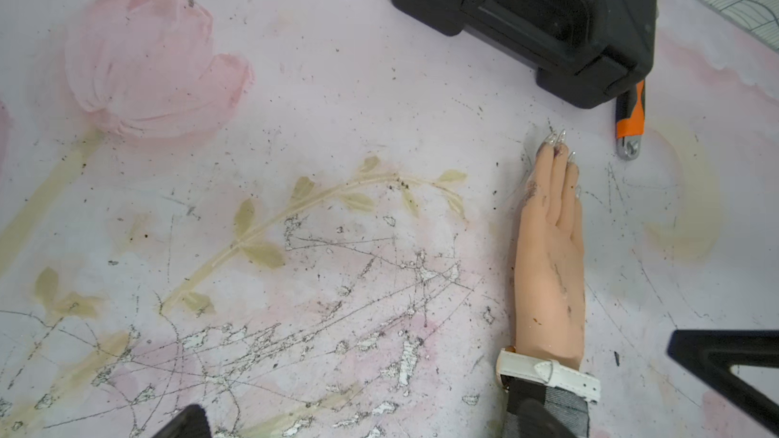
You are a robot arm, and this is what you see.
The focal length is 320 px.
Operator: Taking max over x of the image's centre point and the black case @ 567,14, which would be picked, the object or the centre?
Robot: The object
Operator: Does the black case @ 567,14 appear somewhere other than left of the photo's centre?
Robot: Yes
